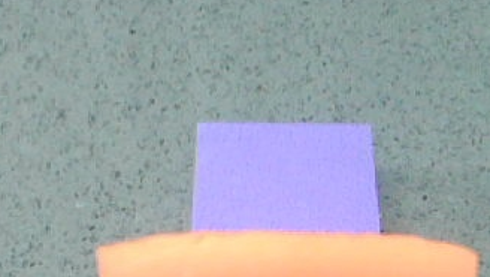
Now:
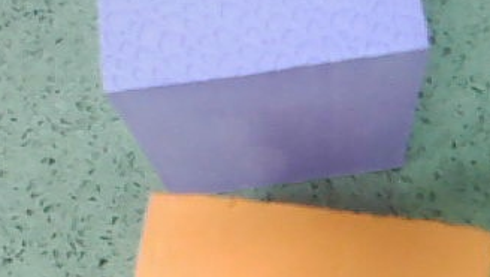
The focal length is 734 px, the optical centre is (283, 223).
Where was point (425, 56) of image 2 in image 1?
out of view
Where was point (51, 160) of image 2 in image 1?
out of view
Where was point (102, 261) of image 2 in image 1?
out of view
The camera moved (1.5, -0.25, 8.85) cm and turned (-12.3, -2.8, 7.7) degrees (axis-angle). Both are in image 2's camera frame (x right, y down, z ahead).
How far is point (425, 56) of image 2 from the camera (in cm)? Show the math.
In image 1: out of view, so can't triangulate
Depth by eye ≈ 13.5 cm
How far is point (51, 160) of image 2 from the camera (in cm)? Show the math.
In image 1: out of view, so can't triangulate
Depth by eye ≈ 19.8 cm
